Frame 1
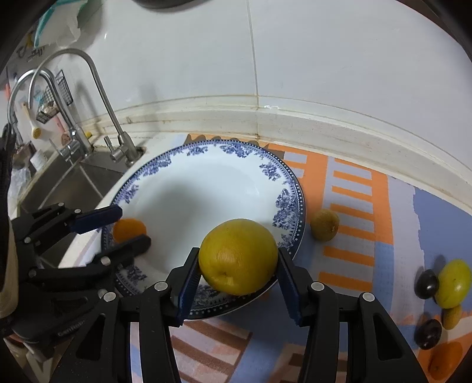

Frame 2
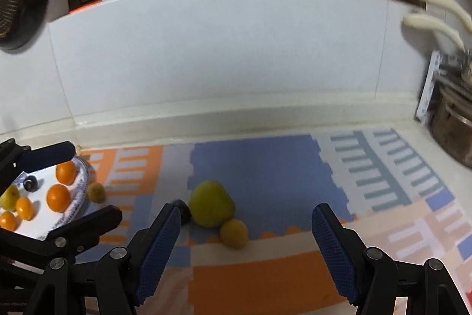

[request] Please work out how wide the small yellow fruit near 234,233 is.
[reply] That'd be about 1.1 inches.
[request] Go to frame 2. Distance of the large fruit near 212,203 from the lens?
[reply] The depth is 8.5 inches.
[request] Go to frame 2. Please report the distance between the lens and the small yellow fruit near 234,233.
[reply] Roughly 8.2 inches from the viewpoint.
